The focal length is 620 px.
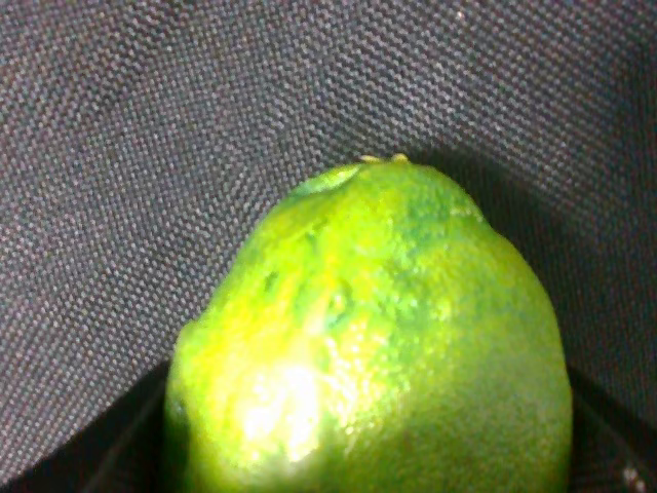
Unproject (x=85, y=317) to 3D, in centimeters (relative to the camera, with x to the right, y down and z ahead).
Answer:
(-5.5, 1.5, 14.0)

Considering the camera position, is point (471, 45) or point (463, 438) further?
point (471, 45)

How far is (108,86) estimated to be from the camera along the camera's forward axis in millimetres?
126

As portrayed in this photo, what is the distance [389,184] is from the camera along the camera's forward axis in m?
0.088

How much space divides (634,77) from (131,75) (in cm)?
10.1

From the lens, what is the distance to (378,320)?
0.076m

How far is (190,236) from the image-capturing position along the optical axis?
0.443 feet

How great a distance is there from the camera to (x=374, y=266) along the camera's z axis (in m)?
0.079

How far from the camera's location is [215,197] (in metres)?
0.133

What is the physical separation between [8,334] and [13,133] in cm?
4.5

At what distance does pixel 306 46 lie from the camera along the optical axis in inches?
4.89

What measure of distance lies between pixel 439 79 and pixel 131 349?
0.090 m

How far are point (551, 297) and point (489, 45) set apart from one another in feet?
0.183

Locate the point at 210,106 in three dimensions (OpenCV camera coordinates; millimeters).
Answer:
(-25, -29, 127)

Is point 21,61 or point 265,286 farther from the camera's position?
point 21,61

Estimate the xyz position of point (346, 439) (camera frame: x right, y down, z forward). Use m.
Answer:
(0.001, 0.022, 0.073)

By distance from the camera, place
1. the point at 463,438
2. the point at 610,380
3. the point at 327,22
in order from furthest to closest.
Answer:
the point at 610,380, the point at 327,22, the point at 463,438

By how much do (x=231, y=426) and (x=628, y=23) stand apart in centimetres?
10.7

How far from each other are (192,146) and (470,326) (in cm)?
7.6

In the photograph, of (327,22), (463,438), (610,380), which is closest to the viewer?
(463,438)

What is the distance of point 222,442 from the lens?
7.8 centimetres

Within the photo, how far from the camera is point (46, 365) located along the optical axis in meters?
0.144
